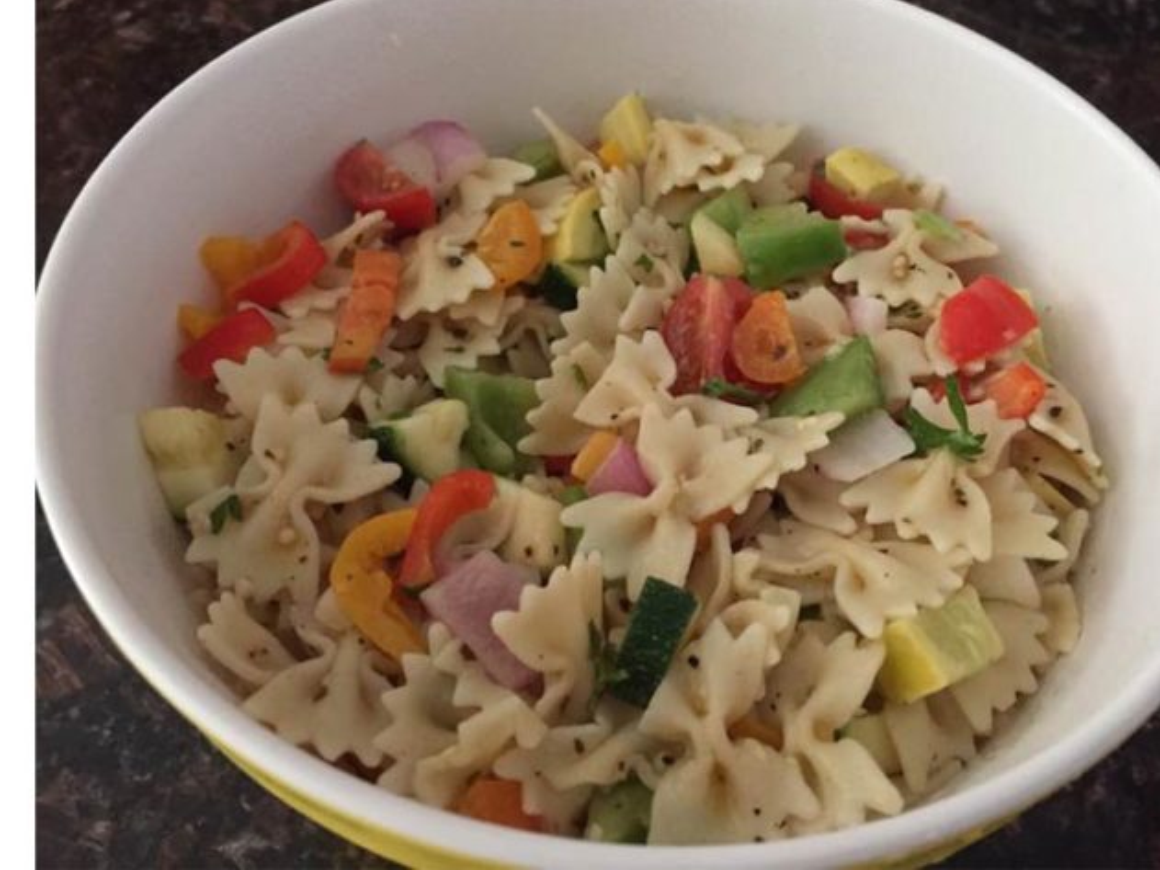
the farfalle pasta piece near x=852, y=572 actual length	4cm
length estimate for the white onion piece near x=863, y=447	2cm
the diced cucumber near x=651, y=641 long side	2cm
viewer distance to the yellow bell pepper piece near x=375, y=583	42cm
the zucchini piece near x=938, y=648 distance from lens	40cm
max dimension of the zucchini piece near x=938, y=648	2cm
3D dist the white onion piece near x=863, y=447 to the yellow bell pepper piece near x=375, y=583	10cm
